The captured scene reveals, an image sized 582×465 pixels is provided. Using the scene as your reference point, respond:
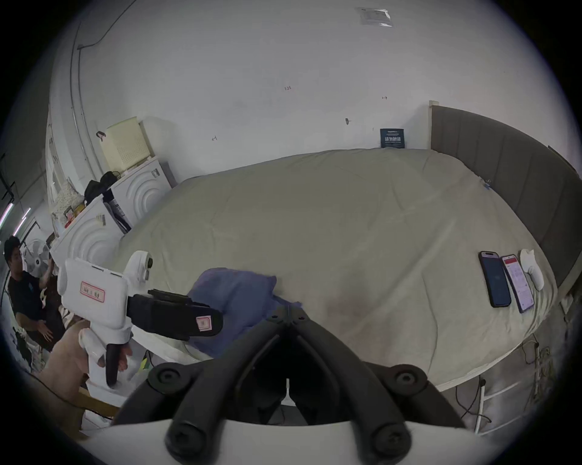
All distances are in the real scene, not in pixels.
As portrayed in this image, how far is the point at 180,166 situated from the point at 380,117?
5.576ft

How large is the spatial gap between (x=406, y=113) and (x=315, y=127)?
640 mm

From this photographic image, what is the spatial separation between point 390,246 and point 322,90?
3.396 ft

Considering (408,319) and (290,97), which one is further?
(290,97)

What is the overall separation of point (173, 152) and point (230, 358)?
1778 mm

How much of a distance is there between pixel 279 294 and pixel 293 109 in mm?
1107

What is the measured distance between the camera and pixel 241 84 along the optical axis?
84.3 cm

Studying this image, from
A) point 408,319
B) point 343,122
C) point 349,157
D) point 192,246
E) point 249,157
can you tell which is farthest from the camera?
point 249,157

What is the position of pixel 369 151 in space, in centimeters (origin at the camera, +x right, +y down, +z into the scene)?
(47.0, -48.5, 88.7)

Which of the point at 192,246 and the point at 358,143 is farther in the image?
the point at 358,143

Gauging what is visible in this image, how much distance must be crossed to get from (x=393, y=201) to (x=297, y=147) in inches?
33.61

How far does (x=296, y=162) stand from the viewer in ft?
3.071

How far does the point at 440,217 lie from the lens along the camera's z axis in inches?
14.04

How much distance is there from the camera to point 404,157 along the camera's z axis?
718mm

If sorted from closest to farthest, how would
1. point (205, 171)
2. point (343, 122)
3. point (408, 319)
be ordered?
point (408, 319) → point (343, 122) → point (205, 171)

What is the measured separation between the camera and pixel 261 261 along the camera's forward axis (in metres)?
0.396

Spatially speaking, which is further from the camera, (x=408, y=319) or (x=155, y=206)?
(x=155, y=206)

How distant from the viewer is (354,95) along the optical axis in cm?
80.3

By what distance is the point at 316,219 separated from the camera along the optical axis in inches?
18.55

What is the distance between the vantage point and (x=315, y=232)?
1.424 feet

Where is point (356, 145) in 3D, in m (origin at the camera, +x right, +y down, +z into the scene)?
(0.441, -0.596, 1.017)

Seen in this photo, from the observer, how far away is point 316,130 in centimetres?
100.4

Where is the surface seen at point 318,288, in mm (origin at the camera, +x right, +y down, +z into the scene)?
(52, 106, 316)
